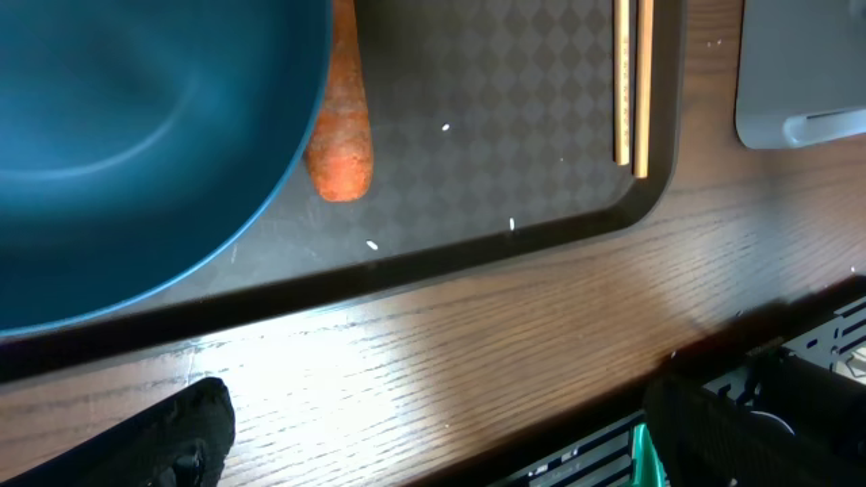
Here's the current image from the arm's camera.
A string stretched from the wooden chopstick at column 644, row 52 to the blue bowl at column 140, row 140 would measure 27cm.
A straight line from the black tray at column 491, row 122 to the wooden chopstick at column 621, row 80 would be 9cm long.
